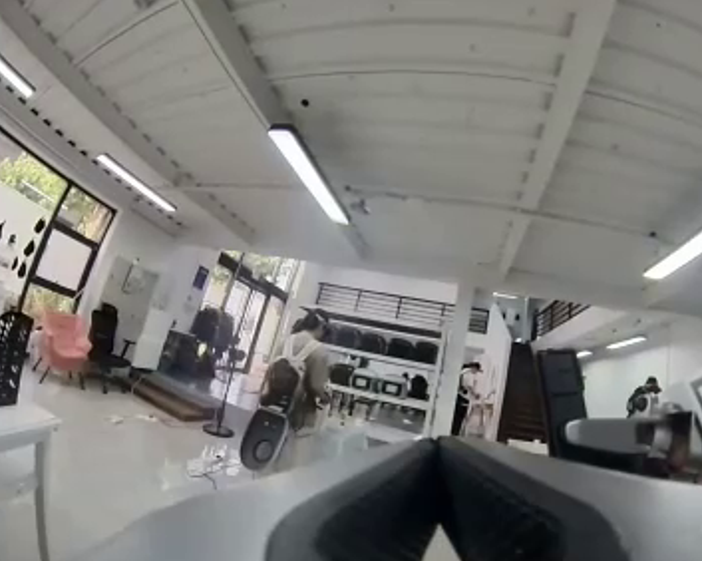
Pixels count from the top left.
Between the spot at 335,86 and the spot at 325,24, the object deeper in the scene is the spot at 335,86.
distance from the spot at 601,180 to the spot at 689,301 is roughly 3.0 m
The camera sees the spot at 689,301 at a depth of 2.4 m.
The Euclidean distance from the spot at 325,24 to the spot at 335,86 measures 0.4 m.
The spot at 209,172 has a depth from the camera of 3.4 m.
The estimated depth of the spot at 601,180 from the camera is 1.6 m.
The Euclidean distance from the spot at 653,265 to the spot at 209,172 measures 4.6 m.
From where the picture was taken, the spot at 653,265 is about 1.6 m away.
